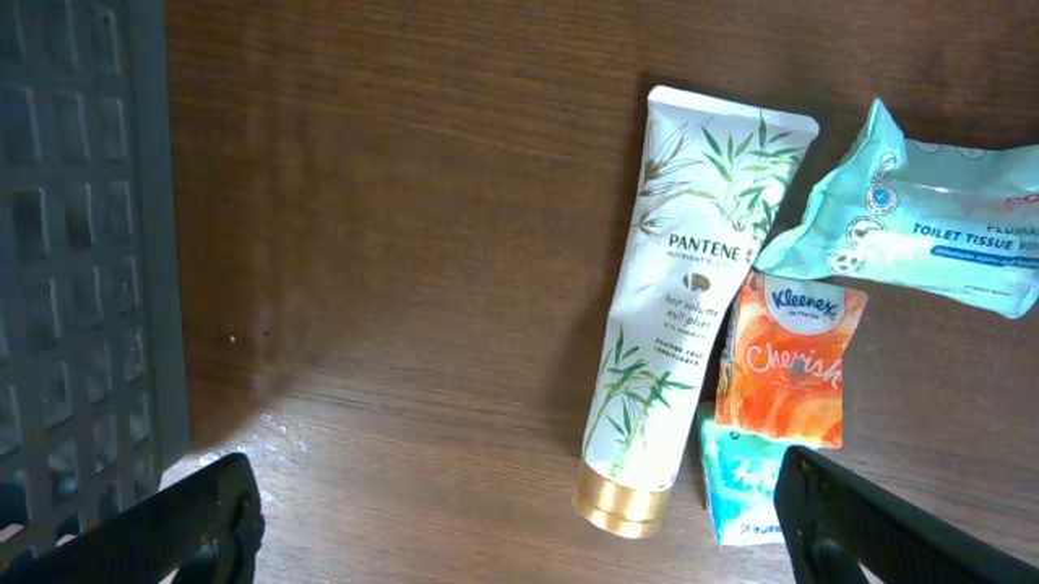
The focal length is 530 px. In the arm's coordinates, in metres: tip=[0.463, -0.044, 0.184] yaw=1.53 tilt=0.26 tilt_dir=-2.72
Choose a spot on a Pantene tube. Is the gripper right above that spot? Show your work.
Pantene tube: at (723, 151)
Spot straight below the gripper: (562, 278)
Error right in the picture ≈ 0.070 m
Error up in the picture ≈ 0.065 m
Picture right, in the arm's axes = (cos(yaw), sin(yaw)) = (cos(1.53), sin(1.53)) = (0.041, 0.999)
Picture up, in the arm's axes = (-sin(yaw), cos(yaw)) = (-0.999, 0.041)
Move = error right × picture right + error up × picture up = 0.070 × (0.041, 0.999) + 0.065 × (-0.999, 0.041) = (-0.062, 0.073) m
New position = tip + move = (0.463, -0.044) + (-0.062, 0.073) = (0.401, 0.029) m
Length of the move = √((-0.062)² + 0.073²) = 0.096 m
Lined up (within 0.02 m)? 0.096 ≥ 0.02, so no
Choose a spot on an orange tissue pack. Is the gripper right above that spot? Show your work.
Orange tissue pack: at (796, 315)
Spot straight below the gripper: (562, 278)
Error right in the picture ≈ 0.107 m
Error up in the picture ≈ -0.008 m
Picture right, in the arm's axes = (cos(yaw), sin(yaw)) = (cos(1.53), sin(1.53)) = (0.041, 0.999)
Picture up, in the arm's axes = (-sin(yaw), cos(yaw)) = (-0.999, 0.041)
Move = error right × picture right + error up × picture up = 0.107 × (0.041, 0.999) + (-0.008) × (-0.999, 0.041) = (0.012, 0.107) m
New position = tip + move = (0.463, -0.044) + (0.012, 0.107) = (0.475, 0.063) m
Length of the move = √(0.012² + 0.107²) = 0.108 m
Lined up (within 0.02 m)? 0.108 ≥ 0.02, so no
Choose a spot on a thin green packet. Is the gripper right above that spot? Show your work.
Thin green packet: at (921, 213)
Spot straight below the gripper: (562, 278)
Error right in the picture ≈ 0.145 m
Error up in the picture ≈ 0.041 m
Picture right, in the arm's axes = (cos(yaw), sin(yaw)) = (cos(1.53), sin(1.53)) = (0.041, 0.999)
Picture up, in the arm's axes = (-sin(yaw), cos(yaw)) = (-0.999, 0.041)
Move = error right × picture right + error up × picture up = 0.145 × (0.041, 0.999) + 0.041 × (-0.999, 0.041) = (-0.035, 0.147) m
New position = tip + move = (0.463, -0.044) + (-0.035, 0.147) = (0.428, 0.103) m
Length of the move = √((-0.035)² + 0.147²) = 0.151 m
Lined up (within 0.02 m)? 0.151 ≥ 0.02, so no
